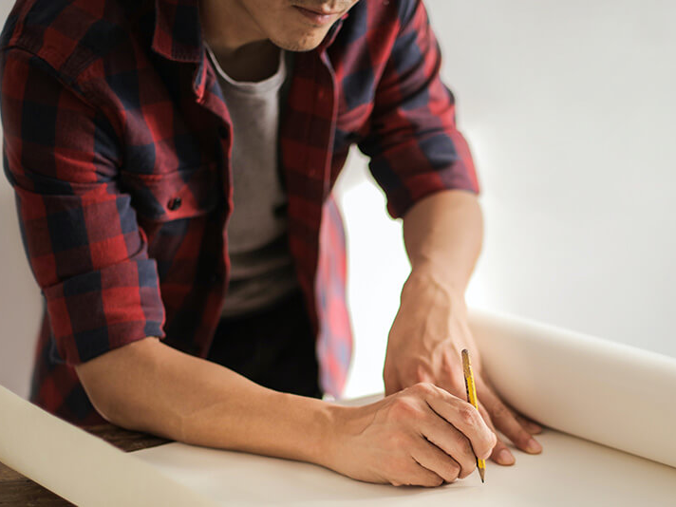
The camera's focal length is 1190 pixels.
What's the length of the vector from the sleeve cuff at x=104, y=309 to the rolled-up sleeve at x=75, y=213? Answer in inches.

3.9 in.

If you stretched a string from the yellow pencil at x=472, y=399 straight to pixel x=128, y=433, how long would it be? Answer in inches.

14.0 in.

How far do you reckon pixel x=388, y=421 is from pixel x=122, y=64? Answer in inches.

17.9 in.

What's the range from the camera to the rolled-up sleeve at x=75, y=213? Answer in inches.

45.6 in.

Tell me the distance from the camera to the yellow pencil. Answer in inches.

43.4 in.

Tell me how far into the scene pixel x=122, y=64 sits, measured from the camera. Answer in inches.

47.3 in.

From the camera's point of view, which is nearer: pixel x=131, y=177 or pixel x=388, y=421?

Pixel x=388, y=421.

